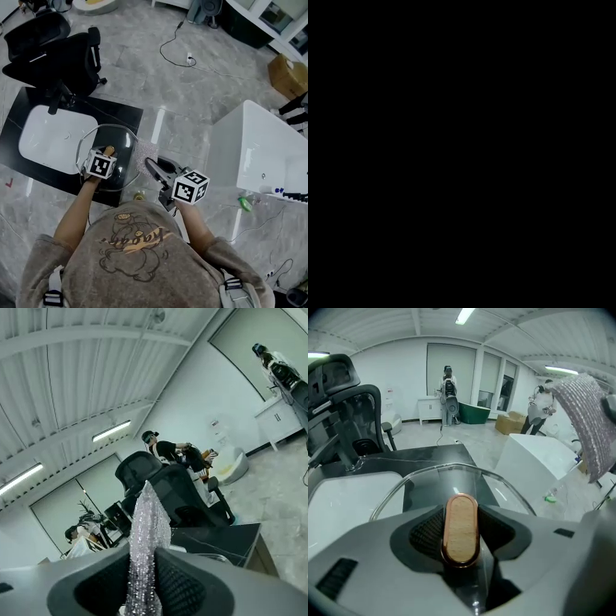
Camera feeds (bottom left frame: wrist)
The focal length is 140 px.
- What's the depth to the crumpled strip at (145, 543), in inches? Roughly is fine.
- It's roughly 4 in from the lens.
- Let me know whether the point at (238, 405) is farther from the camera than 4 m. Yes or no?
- No
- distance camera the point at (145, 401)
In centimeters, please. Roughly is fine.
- Roughly 401 cm from the viewpoint.
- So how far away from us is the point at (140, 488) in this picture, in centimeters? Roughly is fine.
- Somewhere near 77 cm.
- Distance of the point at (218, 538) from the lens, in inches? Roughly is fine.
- 14 in or so.
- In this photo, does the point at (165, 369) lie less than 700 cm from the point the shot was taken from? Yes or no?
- Yes
